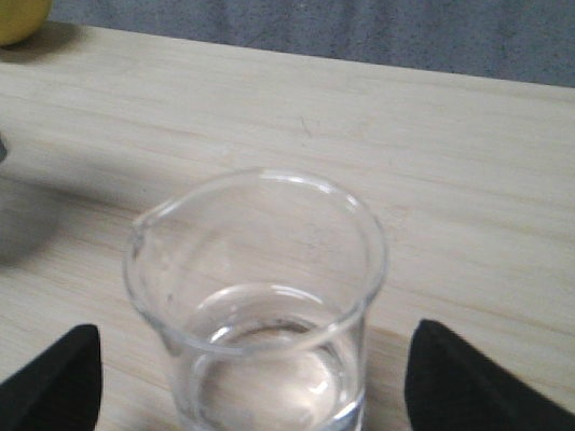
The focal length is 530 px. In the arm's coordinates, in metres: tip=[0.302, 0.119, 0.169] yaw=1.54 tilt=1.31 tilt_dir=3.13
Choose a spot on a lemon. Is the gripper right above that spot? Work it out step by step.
Lemon: at (1, 3)
Where the gripper would land: (274, 413)
Error right in the picture ≈ -0.140 m
Error up in the picture ≈ 0.243 m
Picture right, in the arm's axes = (cos(yaw), sin(yaw)) = (cos(1.54), sin(1.54)) = (0.031, 1.000)
Picture up, in the arm's axes = (-sin(yaw), cos(yaw)) = (-1.000, 0.031)
Move = error right × picture right + error up × picture up = -0.140 × (0.031, 1.000) + 0.243 × (-1.000, 0.031) = (-0.247, -0.132) m
Goal = tip + move = (0.302, 0.119) + (-0.247, -0.132) = (0.055, -0.013) m
Length of the move = √((-0.247)² + (-0.132)²) = 0.280 m
Lined up (within 0.02 m)? 0.280 ≥ 0.02, so no
